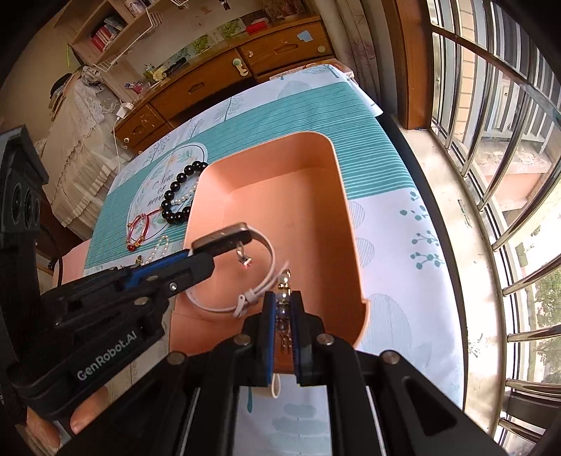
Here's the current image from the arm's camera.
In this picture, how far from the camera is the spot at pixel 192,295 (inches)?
6.0 inches
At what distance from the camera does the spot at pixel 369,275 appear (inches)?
5.7 inches
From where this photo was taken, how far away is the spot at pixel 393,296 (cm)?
13.2 centimeters
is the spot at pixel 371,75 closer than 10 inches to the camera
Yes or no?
No
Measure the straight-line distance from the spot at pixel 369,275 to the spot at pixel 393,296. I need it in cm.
2.4 centimeters
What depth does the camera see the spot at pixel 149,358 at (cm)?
18.6 centimeters
